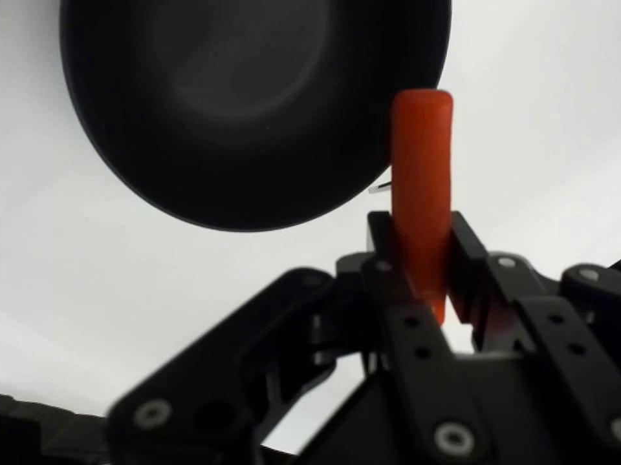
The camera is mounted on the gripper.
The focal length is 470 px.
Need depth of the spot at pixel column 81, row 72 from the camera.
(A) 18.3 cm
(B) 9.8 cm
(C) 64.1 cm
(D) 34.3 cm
A

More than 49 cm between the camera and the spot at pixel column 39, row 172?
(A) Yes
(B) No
B

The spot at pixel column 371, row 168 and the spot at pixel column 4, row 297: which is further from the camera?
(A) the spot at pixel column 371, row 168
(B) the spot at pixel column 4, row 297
B

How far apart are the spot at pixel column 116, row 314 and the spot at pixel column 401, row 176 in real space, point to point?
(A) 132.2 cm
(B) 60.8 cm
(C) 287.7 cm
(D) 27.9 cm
D

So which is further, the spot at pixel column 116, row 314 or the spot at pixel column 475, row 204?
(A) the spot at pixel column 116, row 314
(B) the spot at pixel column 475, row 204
B

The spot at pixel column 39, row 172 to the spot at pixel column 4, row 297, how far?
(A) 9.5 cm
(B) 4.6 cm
A

